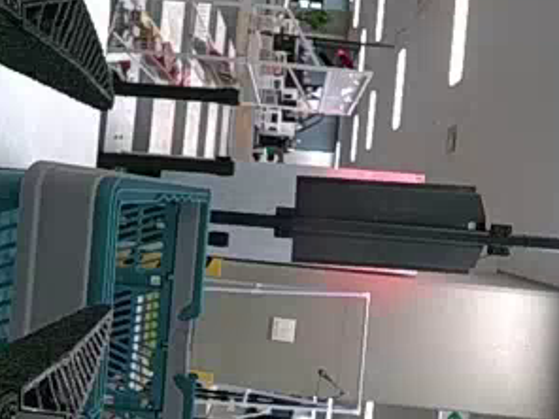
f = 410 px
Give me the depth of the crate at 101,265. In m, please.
0.25
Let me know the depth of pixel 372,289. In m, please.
2.25
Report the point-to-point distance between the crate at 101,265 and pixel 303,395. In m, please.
2.23
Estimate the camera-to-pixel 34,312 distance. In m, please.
0.25
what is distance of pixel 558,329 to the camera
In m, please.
2.20
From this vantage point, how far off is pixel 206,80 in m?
2.81
